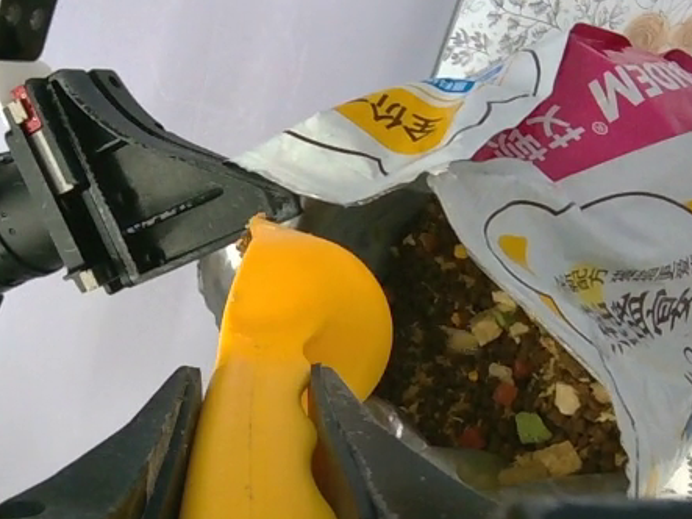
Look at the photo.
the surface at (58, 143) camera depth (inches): 11
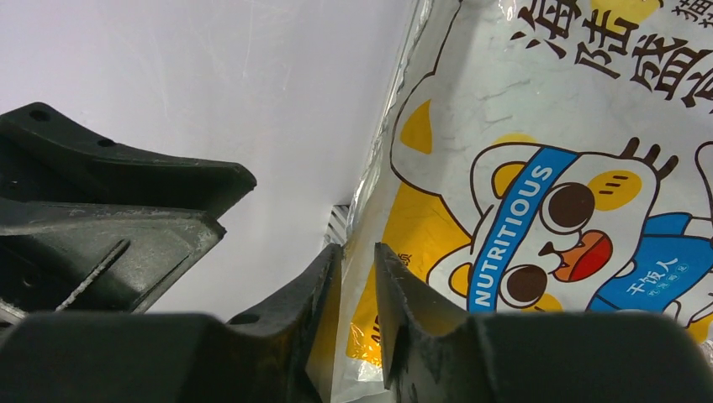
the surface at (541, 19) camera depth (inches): 6
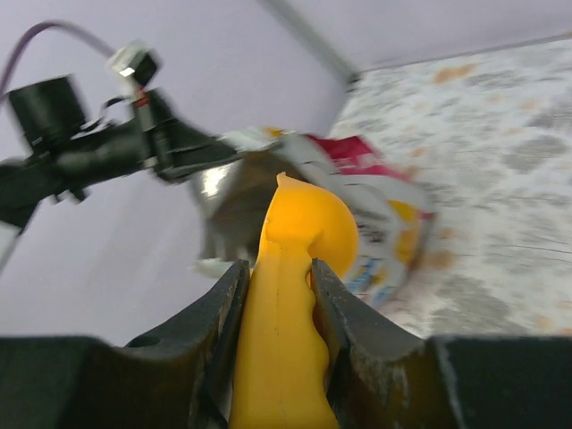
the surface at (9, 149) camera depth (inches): 26
